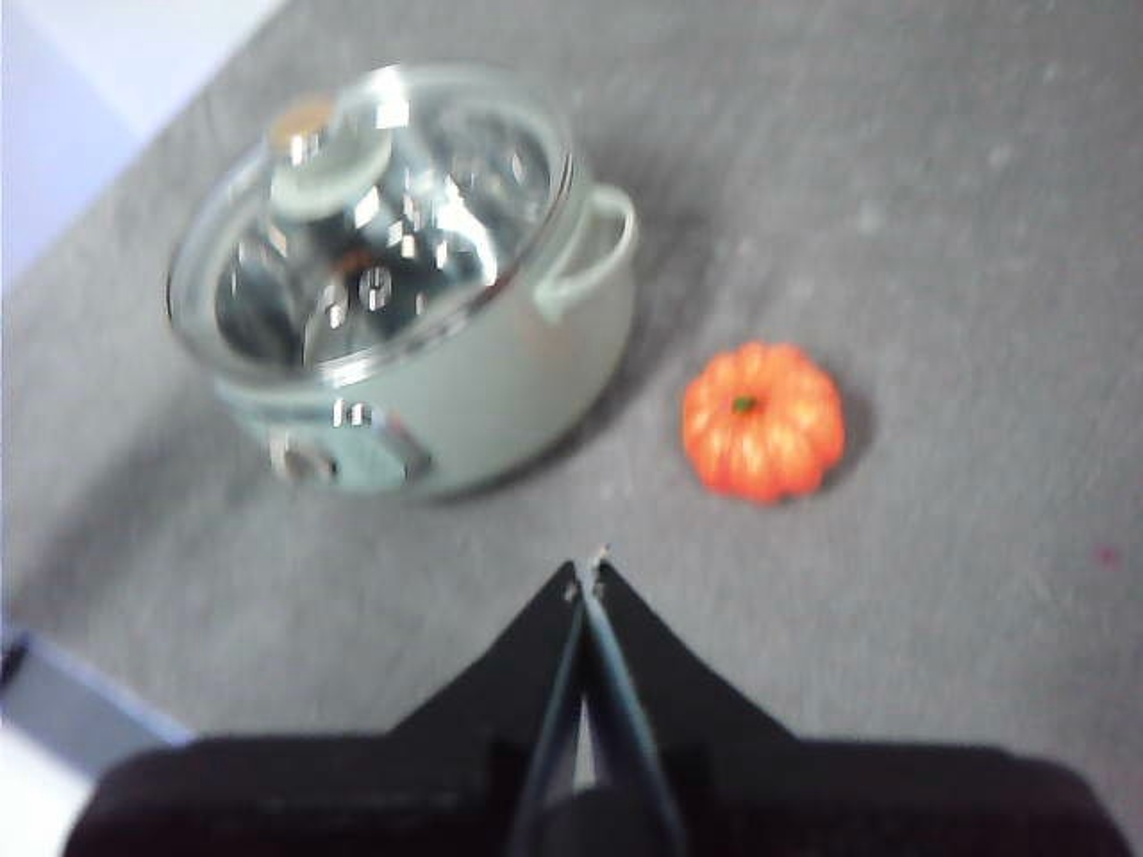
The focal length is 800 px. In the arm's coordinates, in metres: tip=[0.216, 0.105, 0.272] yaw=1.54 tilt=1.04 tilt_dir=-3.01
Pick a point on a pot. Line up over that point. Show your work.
Pot: pixel (402, 290)
Where the gripper would land: (745, 854)
Offset right in the image ≈ -0.188 m
Offset up in the image ≈ 0.339 m
Image right, in the arm's axes = (cos(yaw), sin(yaw)) = (cos(1.54), sin(1.54)) = (0.031, 1.000)
Image up, in the arm's axes = (-sin(yaw), cos(yaw)) = (-1.000, 0.031)
Move = offset right · image right + offset up · image up = -0.188 · (0.031, 1.000) + 0.339 · (-1.000, 0.031) = (-0.345, -0.177) m
Target = tip + move = (0.216, 0.105) + (-0.345, -0.177) = (-0.129, -0.072) m
Length of the move = √((-0.345)² + (-0.177)²) = 0.388 m
Lined up already (within 0.02 m)? 0.388 ≥ 0.02, so no
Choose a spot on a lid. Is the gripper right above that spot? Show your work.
Lid: pixel (327, 257)
Where the gripper would land: (745, 854)
Offset right in the image ≈ -0.225 m
Offset up in the image ≈ 0.344 m
Image right, in the arm's axes = (cos(yaw), sin(yaw)) = (cos(1.54), sin(1.54)) = (0.031, 1.000)
Image up, in the arm's axes = (-sin(yaw), cos(yaw)) = (-1.000, 0.031)
Move = offset right · image right + offset up · image up = -0.225 · (0.031, 1.000) + 0.344 · (-1.000, 0.031) = (-0.351, -0.214) m
Target = tip + move = (0.216, 0.105) + (-0.351, -0.214) = (-0.135, -0.109) m
Length of the move = √((-0.351)² + (-0.214)²) = 0.411 m
Lined up (within 0.02 m)? 0.411 ≥ 0.02, so no
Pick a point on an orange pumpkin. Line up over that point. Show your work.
Orange pumpkin: pixel (763, 429)
Where the gripper would land: (745, 854)
Offset right in the image ≈ 0.034 m
Offset up in the image ≈ 0.170 m
Image right, in the arm's axes = (cos(yaw), sin(yaw)) = (cos(1.54), sin(1.54)) = (0.031, 1.000)
Image up, in the arm's axes = (-sin(yaw), cos(yaw)) = (-1.000, 0.031)
Move = offset right · image right + offset up · image up = 0.034 · (0.031, 1.000) + 0.170 · (-1.000, 0.031) = (-0.169, 0.039) m
Target = tip + move = (0.216, 0.105) + (-0.169, 0.039) = (0.047, 0.144) m
Length of the move = √((-0.169)² + 0.039²) = 0.173 m
Lined up already (within 0.02 m)? 0.173 ≥ 0.02, so no
